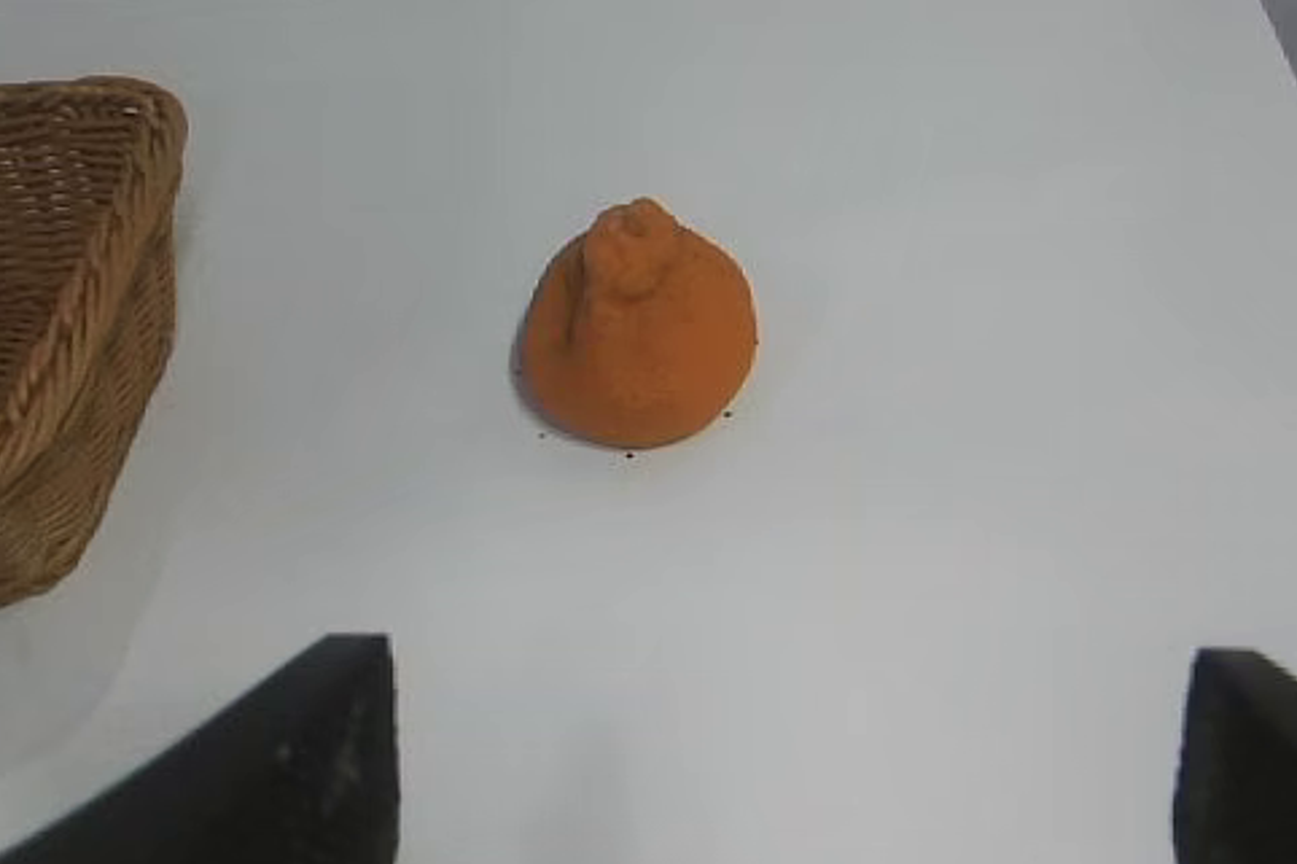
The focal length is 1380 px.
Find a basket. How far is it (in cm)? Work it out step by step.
Location: (47, 178)
Edge pixels: (52, 84), (52, 585)
Size in pixels = 585 − 84 = 501 px
Real size ≈ 17.4 cm
Depth = focal length × real size ÷ size in pixels = 1380 × 17.4 ÷ 501 = 47.9 cm
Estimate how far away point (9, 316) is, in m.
0.515
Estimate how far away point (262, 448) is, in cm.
48.1
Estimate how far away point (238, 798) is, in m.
0.089
